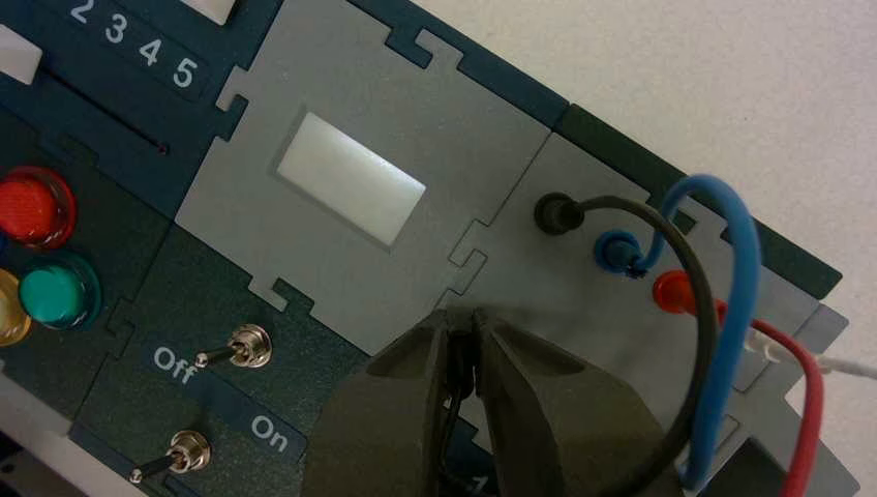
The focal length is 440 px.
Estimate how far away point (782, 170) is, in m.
0.210
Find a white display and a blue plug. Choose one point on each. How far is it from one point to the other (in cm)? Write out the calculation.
White display: at (353, 179), depth ≈ 15.2 cm
Blue plug: at (616, 252), depth ≈ 14.0 cm
Offset across the image ≈ 9.0 cm
Depth offset = 15.2 − 14.0 = 1.2 cm
Straight-line distance = √(offset across the image² + depth offset²) = √(9.0² + 1.2²) = 9.1 cm
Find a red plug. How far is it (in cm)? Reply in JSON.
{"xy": [675, 293], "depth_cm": 13.8}
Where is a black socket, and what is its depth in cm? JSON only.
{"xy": [556, 214], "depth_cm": 13.9}
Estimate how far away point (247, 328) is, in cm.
16.3
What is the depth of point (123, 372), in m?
0.176
